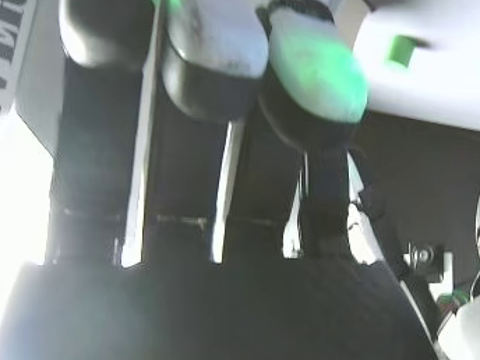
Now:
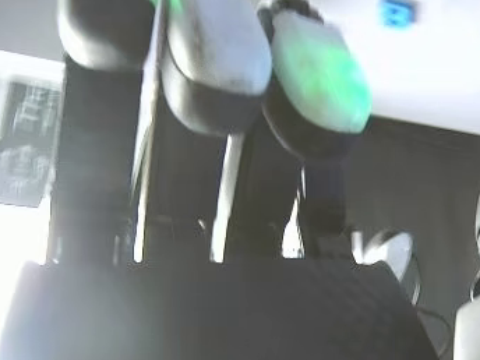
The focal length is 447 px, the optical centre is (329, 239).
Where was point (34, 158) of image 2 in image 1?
hidden
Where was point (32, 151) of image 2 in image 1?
hidden
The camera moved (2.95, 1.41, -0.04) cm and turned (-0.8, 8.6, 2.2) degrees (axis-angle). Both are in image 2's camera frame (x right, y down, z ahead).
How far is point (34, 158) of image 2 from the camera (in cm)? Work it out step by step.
Match in image 1: hidden, so can't triangulate
Depth ≈ 29.8 cm
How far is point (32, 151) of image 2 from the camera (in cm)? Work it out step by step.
Match in image 1: hidden, so can't triangulate
Depth ≈ 29.6 cm
